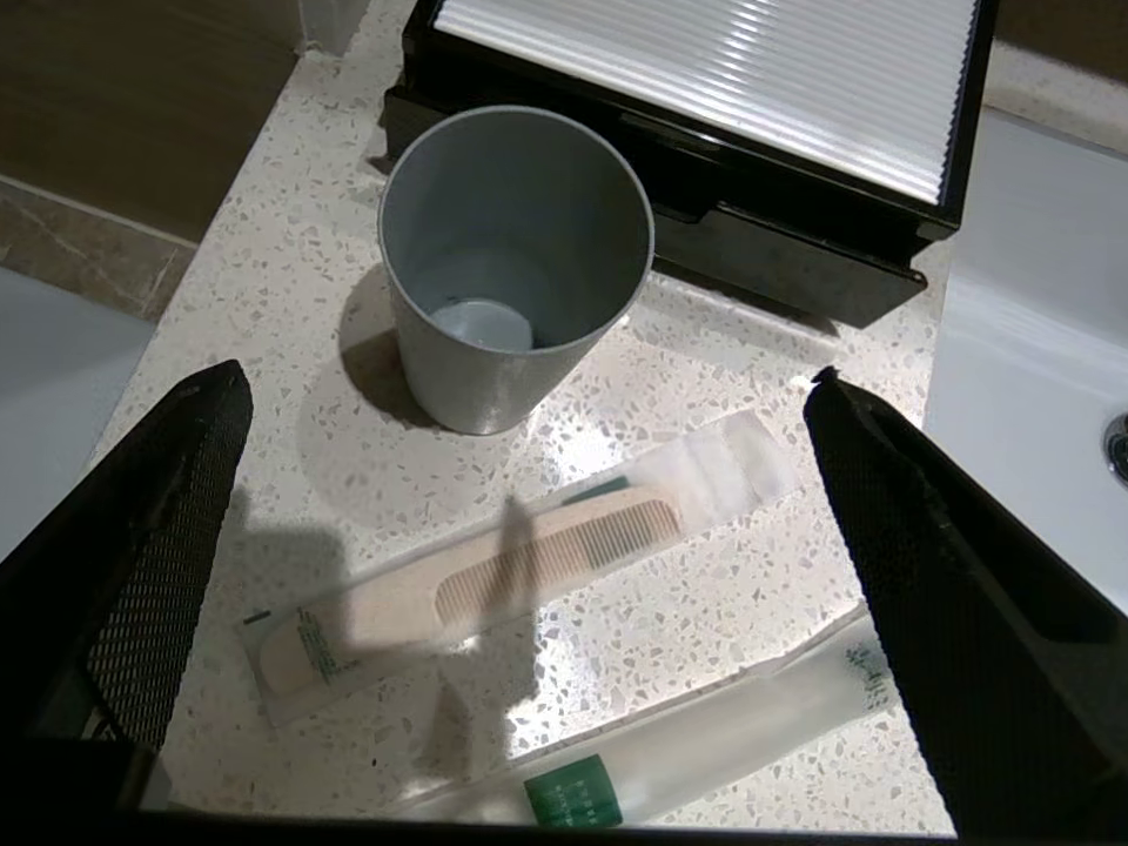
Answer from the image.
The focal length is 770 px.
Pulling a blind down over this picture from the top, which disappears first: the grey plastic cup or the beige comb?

The grey plastic cup

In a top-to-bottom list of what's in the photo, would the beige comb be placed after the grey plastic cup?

Yes

